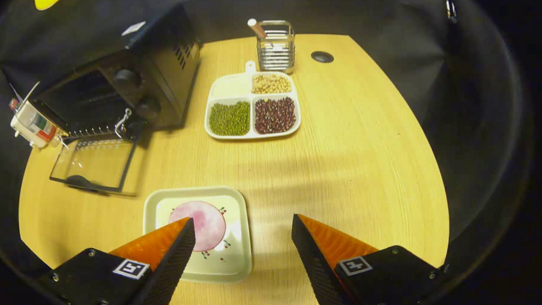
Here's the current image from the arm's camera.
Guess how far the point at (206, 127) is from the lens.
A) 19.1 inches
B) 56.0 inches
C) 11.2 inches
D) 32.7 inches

C)

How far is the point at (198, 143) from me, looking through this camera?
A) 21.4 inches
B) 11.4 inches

B)

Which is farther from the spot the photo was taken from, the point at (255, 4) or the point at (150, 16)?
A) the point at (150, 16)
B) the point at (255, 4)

B)

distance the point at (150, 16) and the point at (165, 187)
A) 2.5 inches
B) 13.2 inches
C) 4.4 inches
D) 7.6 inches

B)

